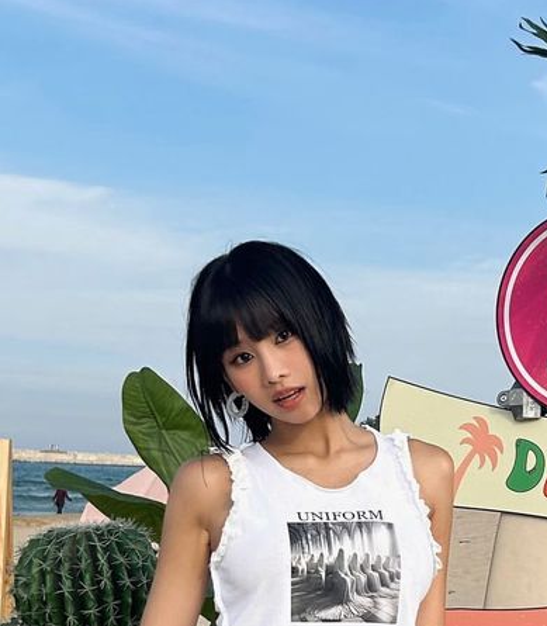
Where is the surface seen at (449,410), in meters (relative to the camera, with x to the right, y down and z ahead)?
(0.53, 0.29, 3.55)

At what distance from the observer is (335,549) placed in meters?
1.79

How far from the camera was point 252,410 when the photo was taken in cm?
195

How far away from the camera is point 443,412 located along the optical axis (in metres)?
3.55

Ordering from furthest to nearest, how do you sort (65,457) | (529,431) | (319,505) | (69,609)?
(65,457), (529,431), (69,609), (319,505)

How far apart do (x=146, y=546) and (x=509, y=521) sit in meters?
1.21

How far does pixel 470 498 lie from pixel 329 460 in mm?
1682

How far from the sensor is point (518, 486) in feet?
11.4

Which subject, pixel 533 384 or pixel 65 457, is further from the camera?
pixel 65 457

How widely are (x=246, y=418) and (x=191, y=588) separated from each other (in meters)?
0.30

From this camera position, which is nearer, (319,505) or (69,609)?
(319,505)

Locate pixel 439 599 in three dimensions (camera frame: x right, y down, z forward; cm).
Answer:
(28, 48, 196)

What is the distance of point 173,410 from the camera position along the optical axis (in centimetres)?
344

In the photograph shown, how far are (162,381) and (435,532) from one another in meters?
1.61

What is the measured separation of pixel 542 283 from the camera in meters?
3.61

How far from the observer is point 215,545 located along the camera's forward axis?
1847 millimetres

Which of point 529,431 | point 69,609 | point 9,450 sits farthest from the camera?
point 9,450

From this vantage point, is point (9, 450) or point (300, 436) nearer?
point (300, 436)

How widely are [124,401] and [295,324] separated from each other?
1683mm

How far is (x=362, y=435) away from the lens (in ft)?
6.45

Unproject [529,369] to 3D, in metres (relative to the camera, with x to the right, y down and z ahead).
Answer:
(0.77, 0.17, 3.54)

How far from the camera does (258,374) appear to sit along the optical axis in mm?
1820

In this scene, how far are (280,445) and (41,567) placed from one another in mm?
1074
